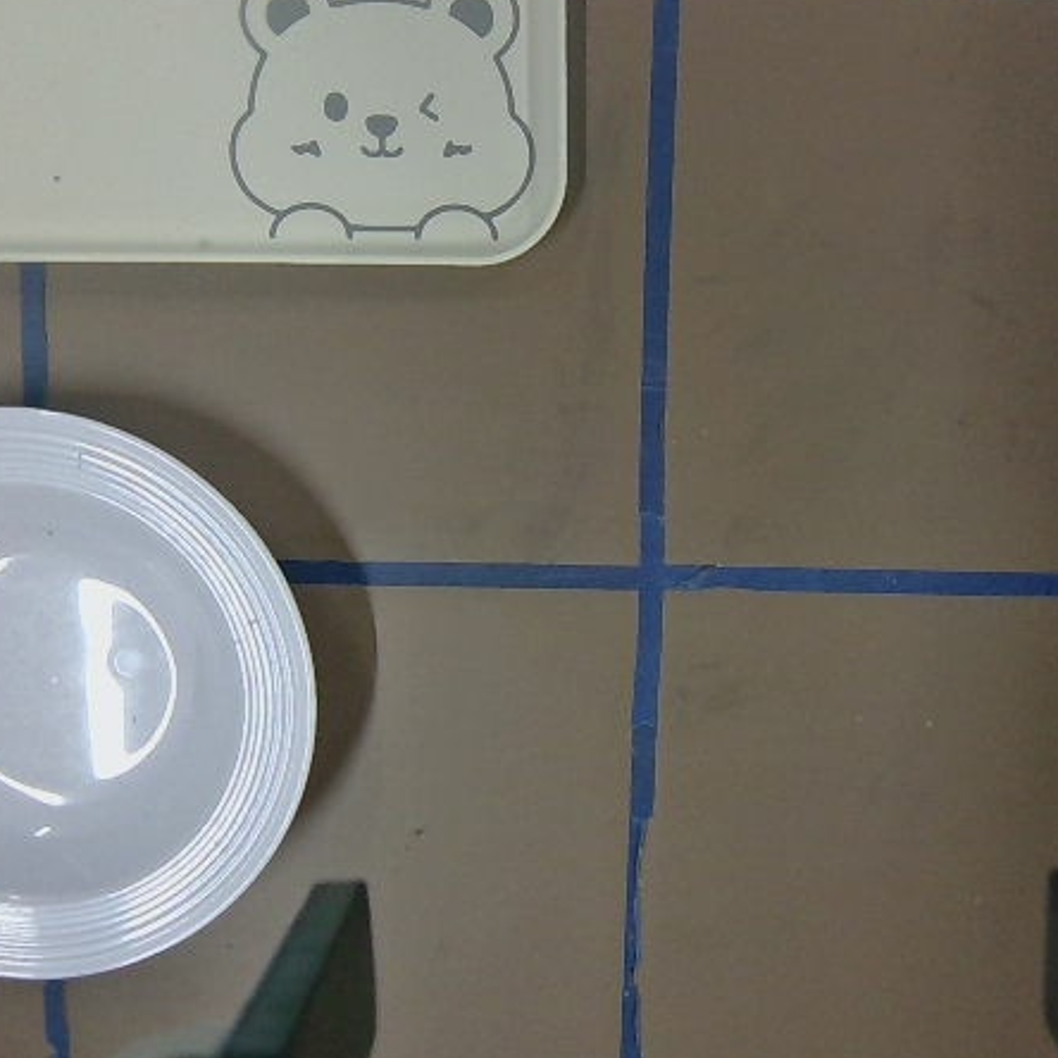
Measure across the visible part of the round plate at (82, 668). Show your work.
True size ≈ 22.2 cm
Opposite edges: (83, 420), (83, 973)
Size in pixels = 973 - 420 = 553 px
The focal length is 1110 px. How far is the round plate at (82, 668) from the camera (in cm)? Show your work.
Depth = focal length · true size / size in pixels = 1110 · 22.2 / 553 = 44.6 cm
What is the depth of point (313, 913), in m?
0.136
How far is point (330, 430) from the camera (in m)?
0.443
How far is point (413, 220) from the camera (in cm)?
43.1
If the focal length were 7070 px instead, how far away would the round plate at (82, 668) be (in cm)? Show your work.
Depth = focal length · true size / size in pixels = 7070 · 22.2 / 553 = 283.8 cm
